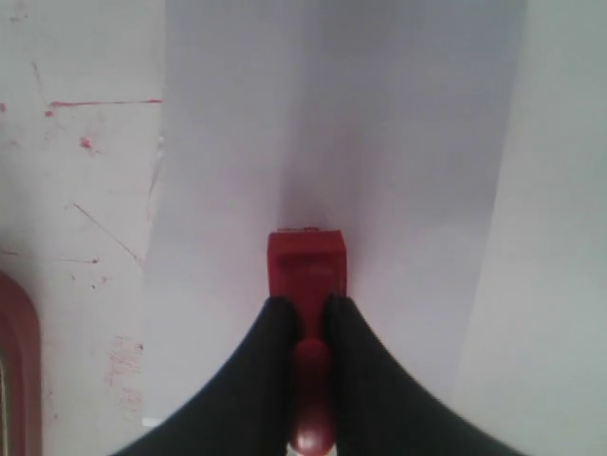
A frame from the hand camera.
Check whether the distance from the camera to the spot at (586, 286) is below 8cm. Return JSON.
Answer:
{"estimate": false}
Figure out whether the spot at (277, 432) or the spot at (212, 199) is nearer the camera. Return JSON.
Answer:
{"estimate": "spot at (277, 432)"}
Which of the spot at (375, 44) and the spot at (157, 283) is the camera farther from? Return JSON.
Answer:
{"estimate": "spot at (157, 283)"}
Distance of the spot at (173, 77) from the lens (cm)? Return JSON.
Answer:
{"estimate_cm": 14.1}
